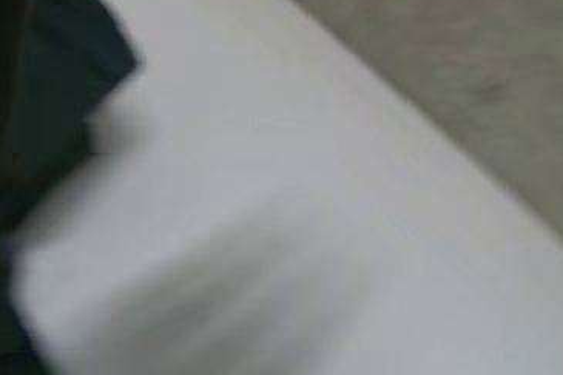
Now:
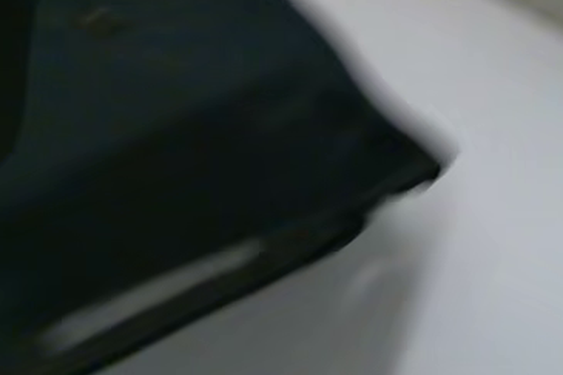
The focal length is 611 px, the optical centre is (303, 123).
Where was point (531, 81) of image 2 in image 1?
[486, 264]
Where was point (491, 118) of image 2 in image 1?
[433, 301]
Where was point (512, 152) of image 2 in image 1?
[444, 343]
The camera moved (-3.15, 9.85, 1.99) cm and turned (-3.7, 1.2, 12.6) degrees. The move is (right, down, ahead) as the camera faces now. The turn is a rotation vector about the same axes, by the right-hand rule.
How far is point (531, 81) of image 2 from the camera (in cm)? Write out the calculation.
Match in image 1: (486, 264)
Lens distortion: small
With the camera's turn undone = (486, 264) rotated by (3.7, -1.2, -12.6) degrees = (492, 182)
Parallax in y = 182 − 81 = 101 px
Pixels from centre = 182 − 123 = 59 px
Depth = (focal length × move down − pixels from centre × move ahead) ÷ parallax = (611 × 9.85 − 59 × 1.99) ÷ 101 = (6018.35 − 117.41) ÷ 101 = 5900.94 ÷ 101 = 58.4 cm
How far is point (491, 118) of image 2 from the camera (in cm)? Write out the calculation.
Match in image 1: (433, 301)
Lens distortion: small
With the camera's turn undone = (433, 301) rotated by (3.7, -1.2, -12.6) degrees = (449, 228)
Parallax in y = 228 − 118 = 110 px
Pixels from centre = 228 − 123 = 105 px
Depth = (focal length × move down − pixels from centre × move ahead) ÷ parallax = (611 × 9.85 − 105 × 1.99) ÷ 110 = (6018.35 − 208.95) ÷ 110 = 5809.4 ÷ 110 = 52.8 cm
